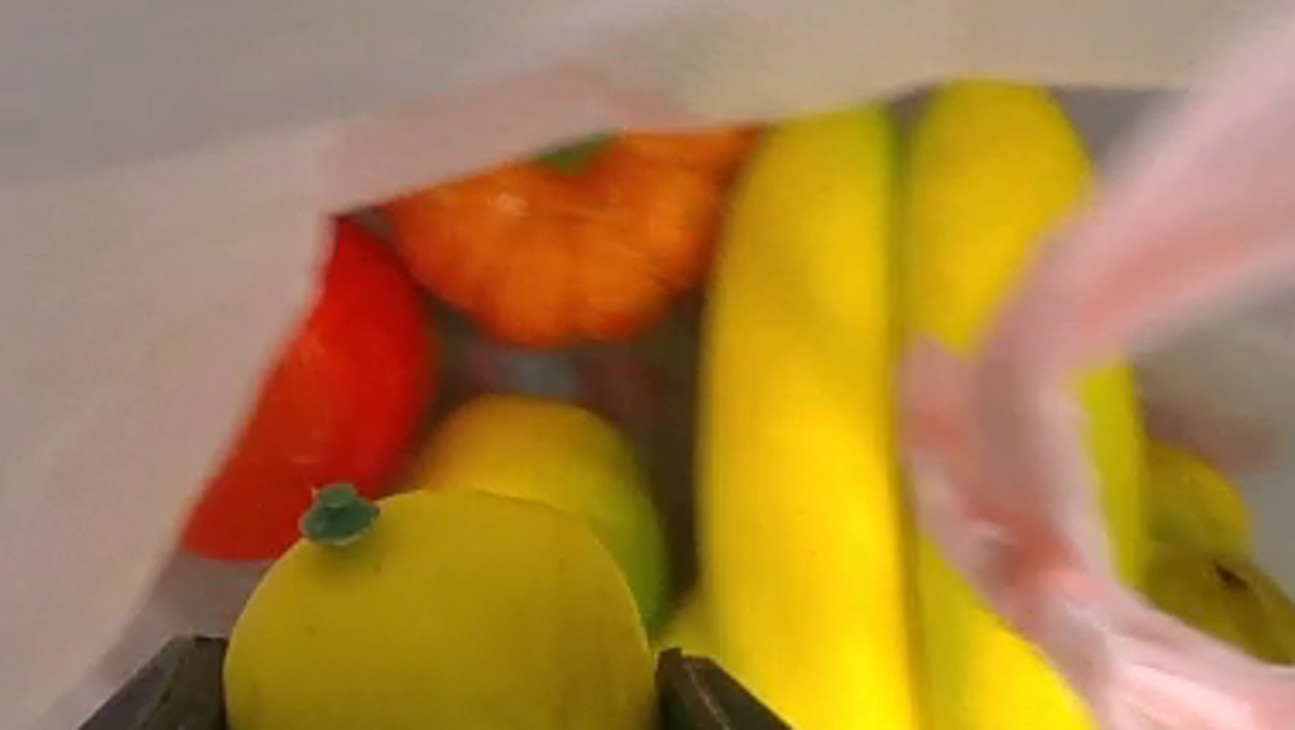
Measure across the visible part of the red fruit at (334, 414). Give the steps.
True span ≈ 6.5 cm
Edge pixels: (263, 559), (404, 273)
Apparent span = √((404 − 263)² + (559 − 273)²) = 319 px
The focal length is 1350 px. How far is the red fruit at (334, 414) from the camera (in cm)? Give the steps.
Distance from the camera = focal length × true span / apparent span = 1350 × 6.5 / 319 = 27.5 cm
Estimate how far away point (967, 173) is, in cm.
22.4
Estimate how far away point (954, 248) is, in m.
0.221
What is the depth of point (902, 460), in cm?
21.7
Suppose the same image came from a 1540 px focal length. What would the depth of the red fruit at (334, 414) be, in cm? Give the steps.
Distance from the camera = focal length × true span / apparent span = 1540 × 6.5 / 319 = 31.4 cm
